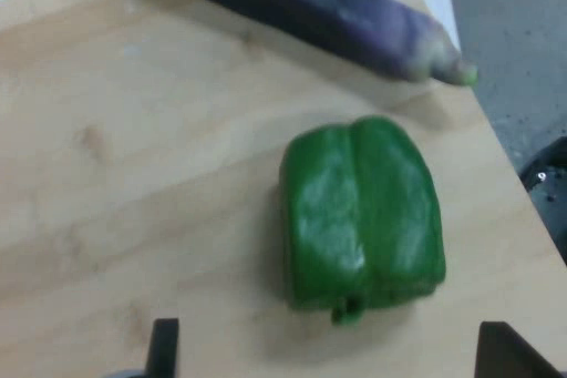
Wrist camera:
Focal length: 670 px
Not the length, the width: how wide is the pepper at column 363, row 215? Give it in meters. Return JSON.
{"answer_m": 0.062}

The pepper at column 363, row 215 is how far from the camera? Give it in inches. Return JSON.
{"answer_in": 10.4}

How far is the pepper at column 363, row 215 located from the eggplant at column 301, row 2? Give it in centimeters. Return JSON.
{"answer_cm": 12.1}

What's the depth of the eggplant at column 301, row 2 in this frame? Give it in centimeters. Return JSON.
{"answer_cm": 32.6}

